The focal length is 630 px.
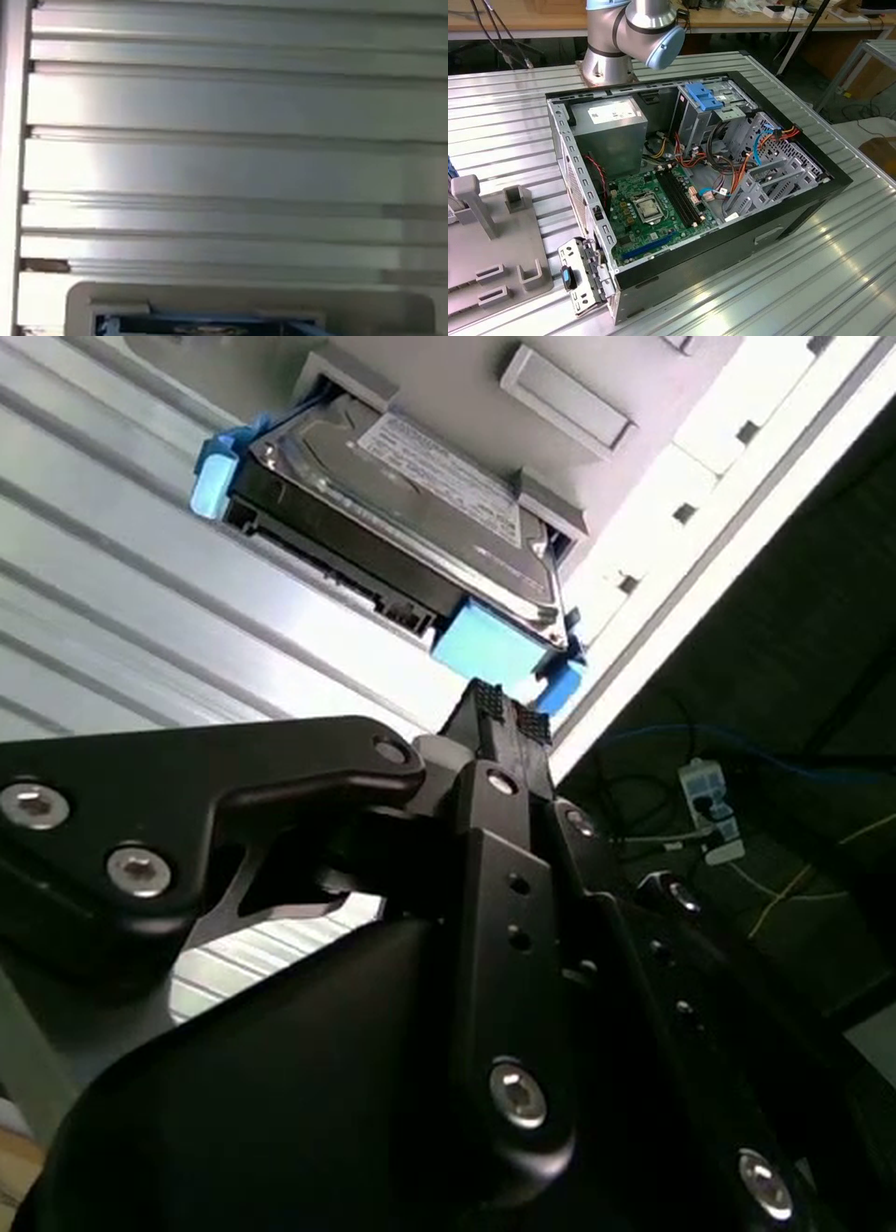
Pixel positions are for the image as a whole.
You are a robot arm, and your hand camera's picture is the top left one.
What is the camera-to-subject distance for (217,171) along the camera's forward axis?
38.3 cm

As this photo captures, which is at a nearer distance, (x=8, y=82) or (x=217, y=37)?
(x=8, y=82)

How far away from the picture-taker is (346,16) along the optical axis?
406 millimetres

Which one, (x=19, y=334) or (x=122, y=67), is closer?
(x=19, y=334)

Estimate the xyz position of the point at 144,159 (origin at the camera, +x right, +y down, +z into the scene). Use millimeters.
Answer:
(-48, -5, 377)

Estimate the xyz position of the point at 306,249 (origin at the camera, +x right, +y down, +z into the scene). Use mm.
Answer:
(49, 49, 385)

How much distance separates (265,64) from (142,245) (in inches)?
5.25

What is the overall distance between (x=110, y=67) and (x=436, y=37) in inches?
7.96

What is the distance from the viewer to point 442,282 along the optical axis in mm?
394

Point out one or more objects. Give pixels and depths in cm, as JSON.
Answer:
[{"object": "pale grey holder", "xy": [251, 305], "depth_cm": 37.2}]

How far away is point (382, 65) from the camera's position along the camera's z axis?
1.330 feet

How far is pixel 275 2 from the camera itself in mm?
400

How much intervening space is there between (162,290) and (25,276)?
0.263 feet

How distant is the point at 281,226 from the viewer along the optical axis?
0.384m

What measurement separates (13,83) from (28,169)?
0.173 ft

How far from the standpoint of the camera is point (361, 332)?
37.8cm

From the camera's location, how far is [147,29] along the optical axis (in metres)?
0.387
